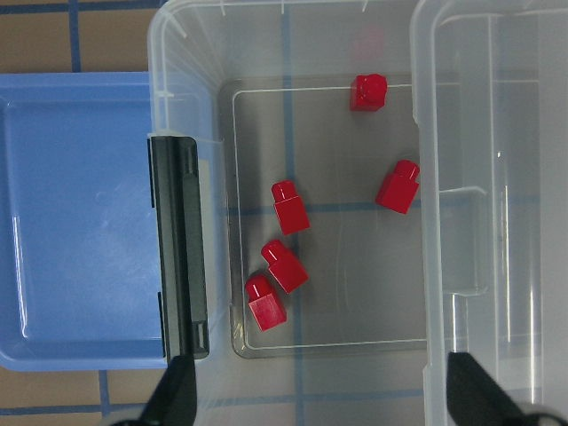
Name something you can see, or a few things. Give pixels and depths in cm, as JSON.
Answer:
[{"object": "red blocks", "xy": [284, 264], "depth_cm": 45.7}]

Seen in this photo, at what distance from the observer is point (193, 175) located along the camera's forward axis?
317mm

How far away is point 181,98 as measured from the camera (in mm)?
343

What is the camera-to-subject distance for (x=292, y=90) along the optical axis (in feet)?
1.550

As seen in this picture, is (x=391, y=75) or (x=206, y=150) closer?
(x=206, y=150)

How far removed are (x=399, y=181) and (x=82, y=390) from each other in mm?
452

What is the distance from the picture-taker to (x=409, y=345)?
1.655 ft

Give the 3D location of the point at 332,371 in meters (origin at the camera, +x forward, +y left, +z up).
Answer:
(0.505, -0.057, -0.192)

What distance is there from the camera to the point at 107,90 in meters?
0.449

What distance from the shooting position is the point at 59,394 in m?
0.502

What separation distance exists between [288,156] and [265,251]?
11.4 centimetres

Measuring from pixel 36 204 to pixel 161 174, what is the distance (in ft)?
0.867

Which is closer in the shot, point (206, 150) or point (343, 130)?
point (206, 150)

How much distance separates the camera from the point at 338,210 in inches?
19.17

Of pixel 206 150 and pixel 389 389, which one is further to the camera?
pixel 389 389

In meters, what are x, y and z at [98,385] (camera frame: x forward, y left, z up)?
(0.501, 0.230, -0.209)

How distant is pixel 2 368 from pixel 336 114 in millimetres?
506

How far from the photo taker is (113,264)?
1.596 feet
